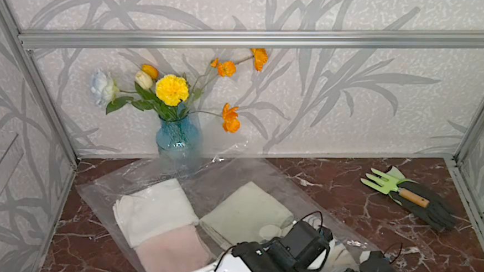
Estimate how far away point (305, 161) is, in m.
1.222
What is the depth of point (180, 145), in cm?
111.0
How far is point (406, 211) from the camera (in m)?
1.103
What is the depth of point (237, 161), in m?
1.214
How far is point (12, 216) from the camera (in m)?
0.986
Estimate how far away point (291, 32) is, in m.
0.974
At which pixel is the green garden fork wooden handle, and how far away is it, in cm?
(406, 194), 111.7 cm
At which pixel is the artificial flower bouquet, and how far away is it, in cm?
(170, 95), 92.3 cm
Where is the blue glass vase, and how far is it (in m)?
(175, 140), 1.128 m
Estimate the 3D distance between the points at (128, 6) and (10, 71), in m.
0.326
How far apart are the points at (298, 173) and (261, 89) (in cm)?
26.6
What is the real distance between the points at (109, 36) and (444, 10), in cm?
78.5
